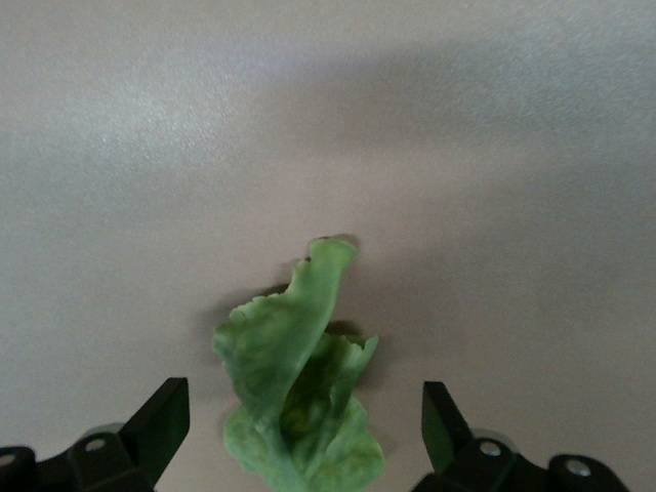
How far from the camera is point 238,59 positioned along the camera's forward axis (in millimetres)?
140

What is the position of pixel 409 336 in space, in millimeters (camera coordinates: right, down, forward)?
(34, 38, 175)

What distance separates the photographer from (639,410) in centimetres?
18.7

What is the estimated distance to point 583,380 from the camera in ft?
0.596

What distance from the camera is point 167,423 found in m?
0.134

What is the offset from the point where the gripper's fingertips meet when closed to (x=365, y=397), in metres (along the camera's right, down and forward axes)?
(0.026, 0.007, 0.022)

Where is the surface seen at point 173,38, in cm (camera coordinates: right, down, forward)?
(-5.5, -7.4, 13.8)

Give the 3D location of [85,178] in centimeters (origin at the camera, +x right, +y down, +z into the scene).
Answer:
(-9.6, -2.8, 15.4)

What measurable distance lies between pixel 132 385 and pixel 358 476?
11.1 centimetres

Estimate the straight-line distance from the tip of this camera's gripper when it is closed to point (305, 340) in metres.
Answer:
0.035

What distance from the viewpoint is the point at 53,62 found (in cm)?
14.0

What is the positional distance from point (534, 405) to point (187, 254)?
6.80 inches

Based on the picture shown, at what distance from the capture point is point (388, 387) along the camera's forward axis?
184mm

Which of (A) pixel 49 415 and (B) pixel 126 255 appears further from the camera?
(A) pixel 49 415

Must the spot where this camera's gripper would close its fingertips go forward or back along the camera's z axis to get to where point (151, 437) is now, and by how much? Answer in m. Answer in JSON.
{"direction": "back", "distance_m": 0.042}

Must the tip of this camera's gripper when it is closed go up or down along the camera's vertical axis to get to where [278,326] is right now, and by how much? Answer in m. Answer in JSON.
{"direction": "up", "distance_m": 0.034}

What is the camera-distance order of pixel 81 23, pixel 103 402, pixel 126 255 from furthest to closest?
pixel 103 402
pixel 126 255
pixel 81 23

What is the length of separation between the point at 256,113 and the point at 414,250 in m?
0.081

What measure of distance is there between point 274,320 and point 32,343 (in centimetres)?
11.8

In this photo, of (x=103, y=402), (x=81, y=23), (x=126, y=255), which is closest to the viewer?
(x=81, y=23)

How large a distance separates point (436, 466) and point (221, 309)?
103mm

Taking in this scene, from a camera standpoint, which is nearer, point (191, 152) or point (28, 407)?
point (191, 152)

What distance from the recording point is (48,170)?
15.3cm

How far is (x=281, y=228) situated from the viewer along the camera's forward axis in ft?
0.524

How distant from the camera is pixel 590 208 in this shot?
0.156 metres

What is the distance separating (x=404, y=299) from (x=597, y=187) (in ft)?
0.286

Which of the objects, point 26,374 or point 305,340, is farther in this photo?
point 26,374
